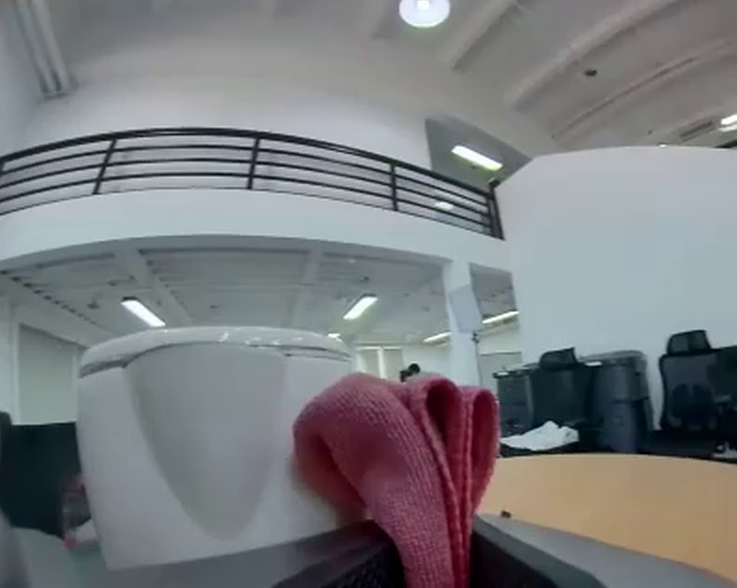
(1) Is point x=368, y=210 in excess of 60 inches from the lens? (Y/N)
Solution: Y
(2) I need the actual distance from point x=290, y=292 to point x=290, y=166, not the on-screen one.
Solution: 1905 millimetres
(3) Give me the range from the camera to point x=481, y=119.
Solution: 4616 millimetres
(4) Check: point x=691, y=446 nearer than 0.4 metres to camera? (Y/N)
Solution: N
